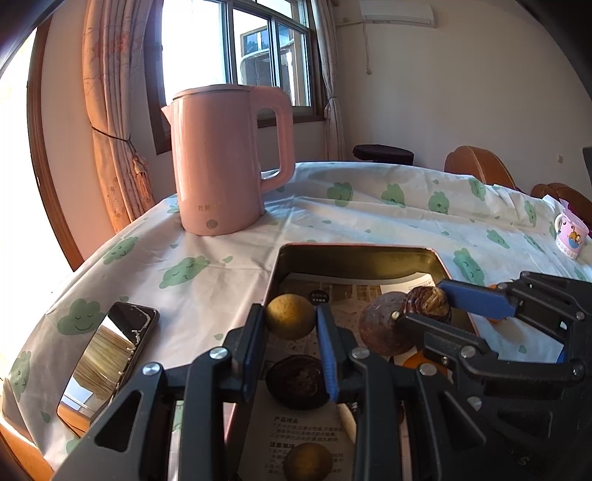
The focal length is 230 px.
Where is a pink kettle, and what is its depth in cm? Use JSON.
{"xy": [221, 186], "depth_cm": 29.0}
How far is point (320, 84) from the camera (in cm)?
177.4
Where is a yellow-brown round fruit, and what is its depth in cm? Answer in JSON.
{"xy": [291, 318], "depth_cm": 10.8}
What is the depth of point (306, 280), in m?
0.219
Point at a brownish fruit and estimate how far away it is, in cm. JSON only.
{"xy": [381, 335], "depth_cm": 13.2}
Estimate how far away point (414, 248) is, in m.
0.187
